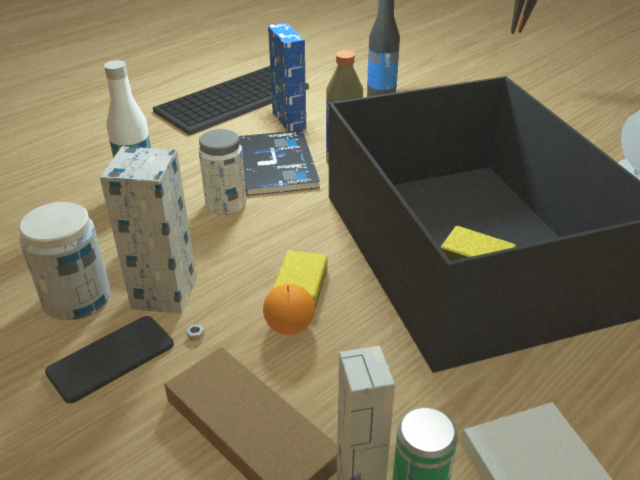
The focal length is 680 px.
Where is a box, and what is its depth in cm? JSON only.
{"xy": [250, 422], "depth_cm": 73.2}
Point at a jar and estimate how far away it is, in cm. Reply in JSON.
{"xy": [64, 260], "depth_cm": 83.6}
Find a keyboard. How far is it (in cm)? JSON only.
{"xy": [219, 102], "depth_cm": 136.6}
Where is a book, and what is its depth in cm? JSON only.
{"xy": [277, 163], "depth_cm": 118.5}
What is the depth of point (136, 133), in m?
1.031
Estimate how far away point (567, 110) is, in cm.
136.7
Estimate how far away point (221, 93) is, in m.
1.398
